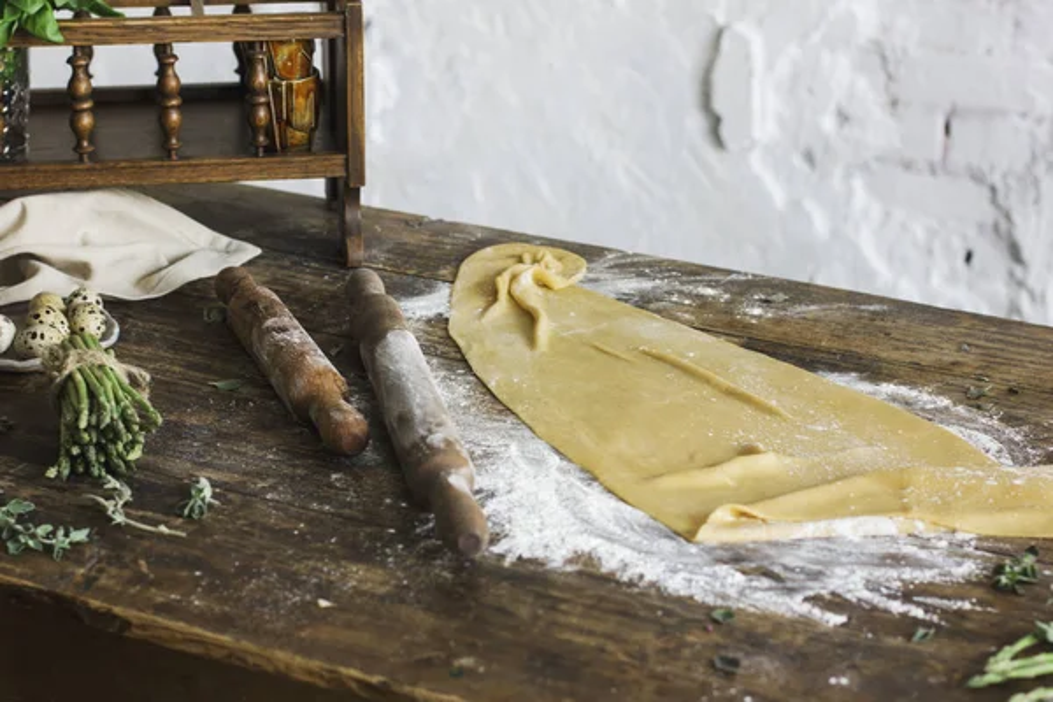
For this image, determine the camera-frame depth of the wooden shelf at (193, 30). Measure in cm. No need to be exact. 182 centimetres
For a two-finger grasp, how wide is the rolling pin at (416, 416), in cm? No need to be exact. 4 centimetres
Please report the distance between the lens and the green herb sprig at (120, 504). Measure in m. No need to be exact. 1.49 metres
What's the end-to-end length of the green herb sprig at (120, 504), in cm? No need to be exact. 8 centimetres
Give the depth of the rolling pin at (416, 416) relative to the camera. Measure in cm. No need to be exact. 155 centimetres
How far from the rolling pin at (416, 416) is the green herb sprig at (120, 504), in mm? 225 millimetres
